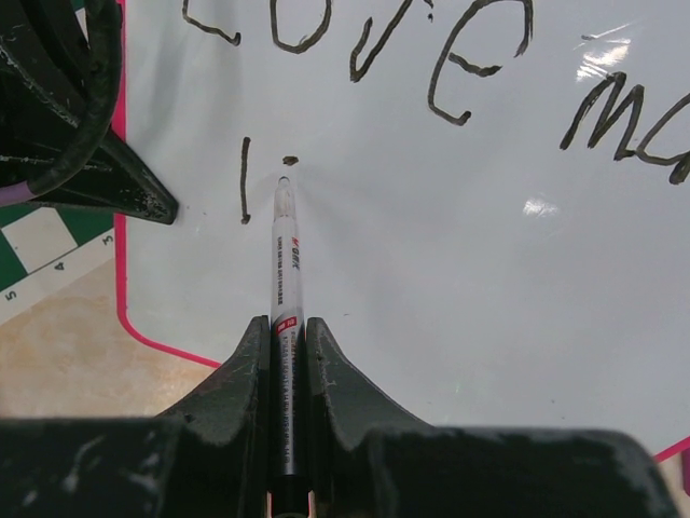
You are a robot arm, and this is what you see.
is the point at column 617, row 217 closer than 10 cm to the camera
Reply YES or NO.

NO.

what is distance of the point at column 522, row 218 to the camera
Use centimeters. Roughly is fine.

20

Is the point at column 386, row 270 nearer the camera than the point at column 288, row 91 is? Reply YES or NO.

NO.

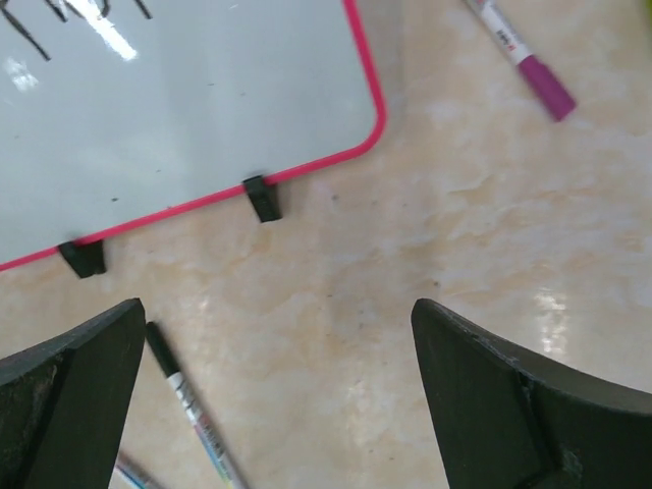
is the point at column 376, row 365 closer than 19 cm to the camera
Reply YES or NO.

NO.

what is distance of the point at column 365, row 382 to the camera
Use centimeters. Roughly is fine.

28

